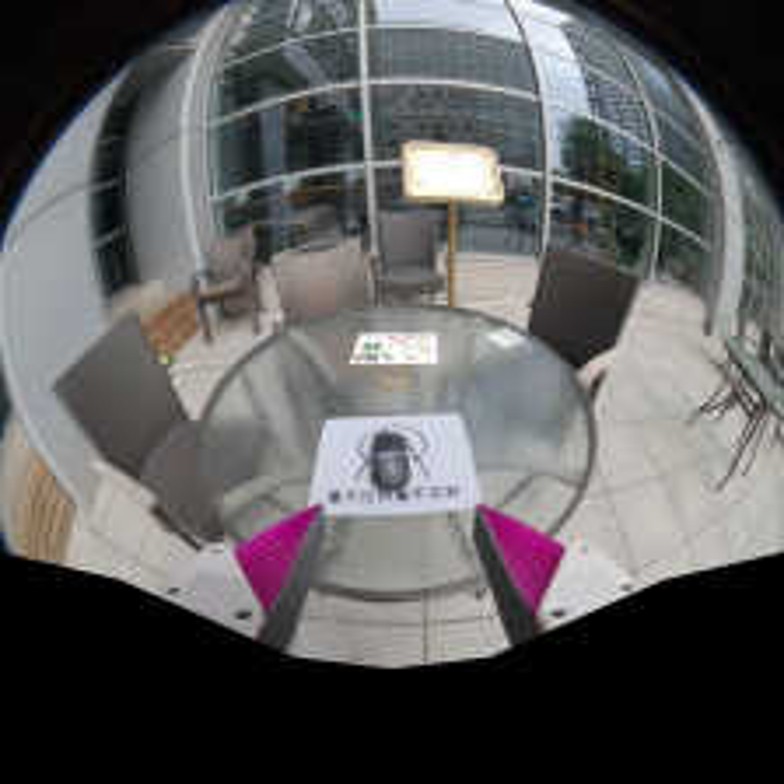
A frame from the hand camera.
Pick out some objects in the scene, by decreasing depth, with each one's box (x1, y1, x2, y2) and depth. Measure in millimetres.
brown wicker chair: [192, 228, 262, 343], 2690 mm
brown wicker chair: [374, 210, 444, 301], 2612 mm
wooden bench: [140, 290, 200, 357], 2517 mm
brown wicker chair: [273, 238, 374, 326], 1547 mm
brown wicker chair: [528, 245, 640, 399], 1154 mm
gold sign stand: [402, 140, 504, 308], 1058 mm
printed paper card: [350, 332, 438, 364], 810 mm
dark metal outdoor table: [203, 304, 595, 602], 552 mm
white mouse pad: [308, 413, 480, 514], 490 mm
black computer mouse: [371, 430, 410, 494], 471 mm

